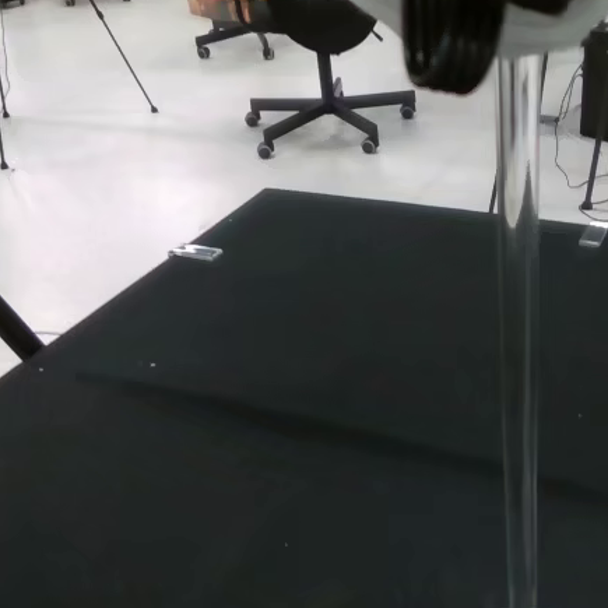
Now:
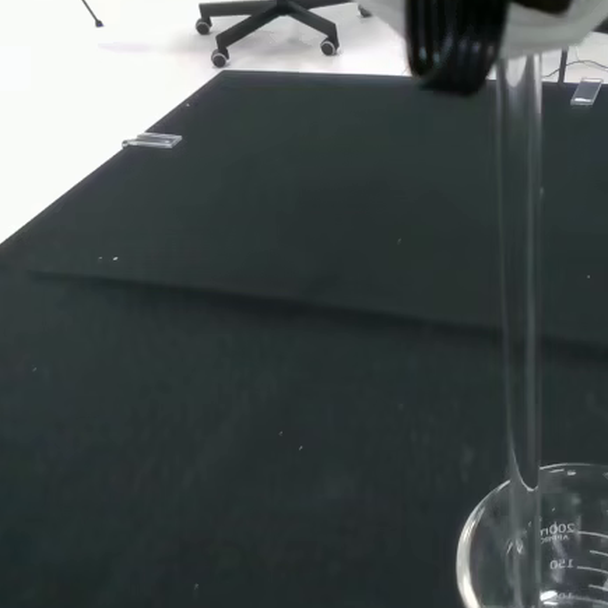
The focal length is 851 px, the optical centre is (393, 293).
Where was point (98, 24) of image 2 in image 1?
[153, 110]
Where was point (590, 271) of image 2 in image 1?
[583, 412]
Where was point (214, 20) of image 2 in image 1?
[263, 114]
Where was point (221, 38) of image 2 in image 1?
[268, 132]
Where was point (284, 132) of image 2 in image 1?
[316, 252]
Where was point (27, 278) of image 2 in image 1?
[71, 379]
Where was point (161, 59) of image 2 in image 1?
[209, 147]
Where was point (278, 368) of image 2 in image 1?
[290, 484]
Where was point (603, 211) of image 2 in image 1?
[600, 354]
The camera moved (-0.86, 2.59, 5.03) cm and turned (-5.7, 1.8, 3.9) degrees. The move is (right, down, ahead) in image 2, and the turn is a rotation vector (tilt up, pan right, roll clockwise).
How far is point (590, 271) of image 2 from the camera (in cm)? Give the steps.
Same point in image 1: (583, 412)
Lens distortion: small
Corrected for the turn = (583, 412) rotated by (5.7, -1.8, -3.9) degrees = (558, 314)
Parallax in y = 314 − 271 = 43 px
Pixels from centre = 314 − 293 = 21 px
Depth = (focal length × move down − pixels from centre × move ahead) / parallax = (851 × 2.59 − 21 × 5.03) / 43 = (2204.09 − 105.63) / 43 = 2098.46 / 43 = 48.8 cm
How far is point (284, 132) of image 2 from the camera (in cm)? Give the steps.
Same point in image 1: (316, 252)
Lens distortion: small
Corrected for the turn = (316, 252) rotated by (5.7, -1.8, -3.9) degrees = (283, 173)
Parallax in y = 173 − 132 = 41 px
Pixels from centre = 173 − 293 = -120 px
Depth = (focal length × move down − pixels from centre × move ahead) / parallax = (851 × 2.59 − (-120) × 5.03) / 41 = (2204.09 − (-603.6)) / 41 = 2807.69 / 41 = 68.5 cm
